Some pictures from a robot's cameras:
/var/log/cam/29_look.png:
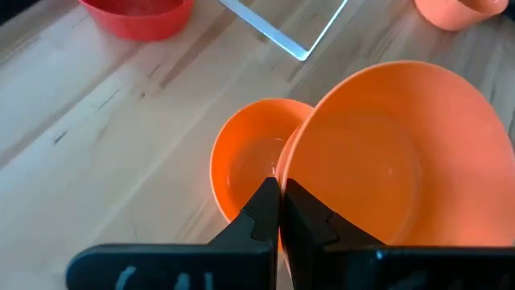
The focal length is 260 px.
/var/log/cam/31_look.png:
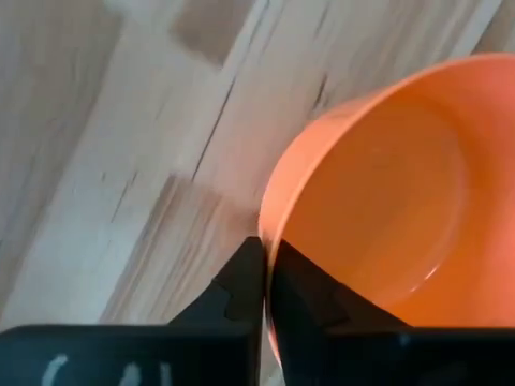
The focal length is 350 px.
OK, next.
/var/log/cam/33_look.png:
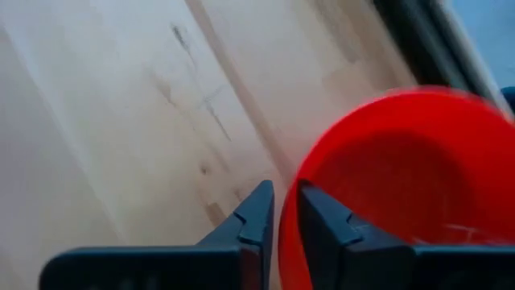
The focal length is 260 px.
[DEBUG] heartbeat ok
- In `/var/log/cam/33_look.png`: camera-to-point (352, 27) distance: 14.7 centimeters.
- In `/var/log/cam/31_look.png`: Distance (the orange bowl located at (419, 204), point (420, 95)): 4.5 centimeters.
